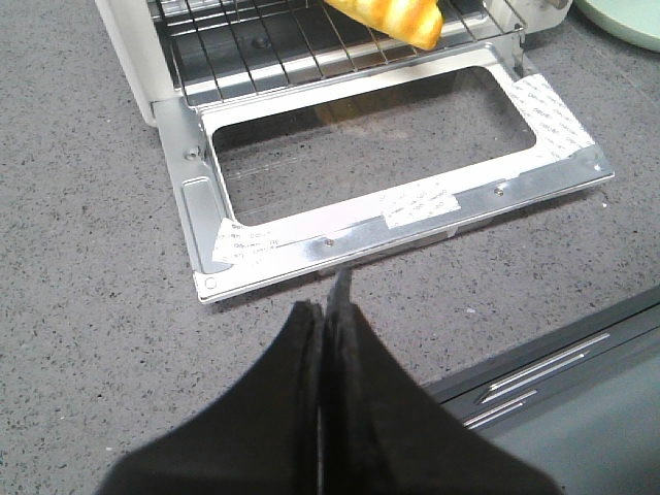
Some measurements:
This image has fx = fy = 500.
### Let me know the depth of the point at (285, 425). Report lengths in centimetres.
Around 6.8 centimetres.

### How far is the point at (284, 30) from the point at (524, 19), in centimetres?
About 19.6 centimetres.

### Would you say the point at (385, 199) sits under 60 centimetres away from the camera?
Yes.

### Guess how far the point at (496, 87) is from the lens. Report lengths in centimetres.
Roughly 39.2 centimetres from the viewpoint.

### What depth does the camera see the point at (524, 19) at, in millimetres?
I'd say 417 millimetres.

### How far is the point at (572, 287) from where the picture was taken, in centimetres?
That's 33.4 centimetres.

